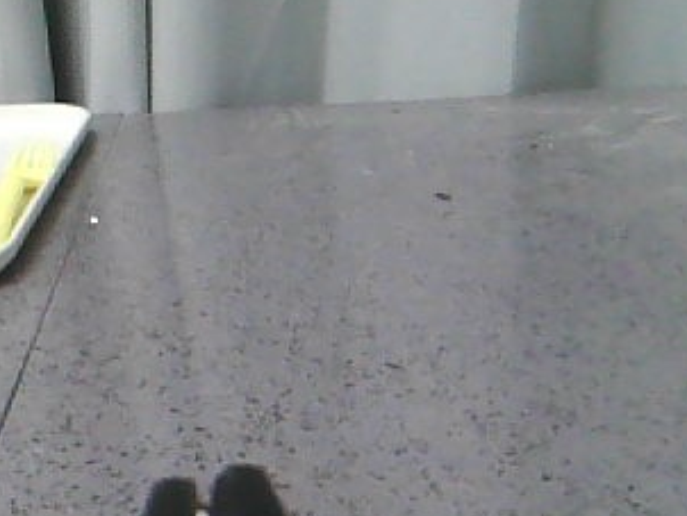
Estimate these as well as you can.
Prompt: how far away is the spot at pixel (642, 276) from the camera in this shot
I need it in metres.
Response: About 0.445 metres

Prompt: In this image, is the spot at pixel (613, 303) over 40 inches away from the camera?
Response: No

